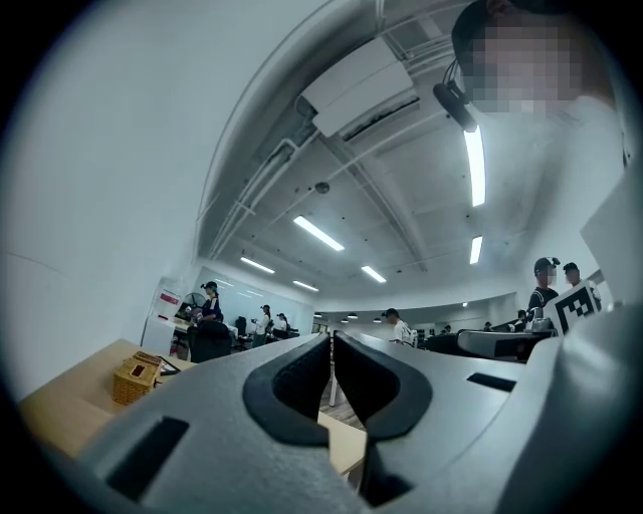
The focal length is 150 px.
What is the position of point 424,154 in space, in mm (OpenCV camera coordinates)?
(1417, -1491, 1708)

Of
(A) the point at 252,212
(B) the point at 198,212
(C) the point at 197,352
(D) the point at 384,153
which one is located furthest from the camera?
(A) the point at 252,212

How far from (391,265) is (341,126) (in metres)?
4.696

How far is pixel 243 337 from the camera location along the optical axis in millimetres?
4466

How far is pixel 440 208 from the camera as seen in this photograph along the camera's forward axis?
2466mm

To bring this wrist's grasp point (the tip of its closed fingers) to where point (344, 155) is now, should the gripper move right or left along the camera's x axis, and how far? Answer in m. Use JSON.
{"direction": "right", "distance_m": 0.258}

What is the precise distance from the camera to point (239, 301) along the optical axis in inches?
184.16

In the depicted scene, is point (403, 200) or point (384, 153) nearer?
point (384, 153)

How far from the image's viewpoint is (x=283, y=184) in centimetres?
276.5

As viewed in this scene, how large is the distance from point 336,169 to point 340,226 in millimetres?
1561

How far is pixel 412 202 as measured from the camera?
2.515 metres

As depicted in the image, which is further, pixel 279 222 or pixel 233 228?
pixel 279 222

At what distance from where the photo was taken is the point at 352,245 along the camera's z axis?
14.501ft

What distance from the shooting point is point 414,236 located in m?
3.250

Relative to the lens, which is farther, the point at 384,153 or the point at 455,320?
the point at 455,320

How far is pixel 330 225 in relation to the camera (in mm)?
3728

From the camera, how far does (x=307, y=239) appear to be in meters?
4.410

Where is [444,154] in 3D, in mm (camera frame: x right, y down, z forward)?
(1712, -1497, 1604)

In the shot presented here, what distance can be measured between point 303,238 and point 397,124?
3518 millimetres

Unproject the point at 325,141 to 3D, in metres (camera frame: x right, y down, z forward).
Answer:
(-0.012, -1.618, 1.805)

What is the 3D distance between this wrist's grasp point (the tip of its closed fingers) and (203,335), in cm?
175.5

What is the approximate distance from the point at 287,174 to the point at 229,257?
150.33 inches

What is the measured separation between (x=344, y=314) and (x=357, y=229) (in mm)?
3285

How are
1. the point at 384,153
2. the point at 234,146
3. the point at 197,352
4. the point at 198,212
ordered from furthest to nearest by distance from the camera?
the point at 384,153 > the point at 198,212 > the point at 234,146 > the point at 197,352

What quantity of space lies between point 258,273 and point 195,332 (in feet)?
14.263

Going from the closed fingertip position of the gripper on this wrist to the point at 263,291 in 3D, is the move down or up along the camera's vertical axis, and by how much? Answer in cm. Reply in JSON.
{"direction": "down", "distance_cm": 119.4}

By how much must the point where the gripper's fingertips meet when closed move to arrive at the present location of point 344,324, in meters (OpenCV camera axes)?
(0.699, 2.564, 5.467)
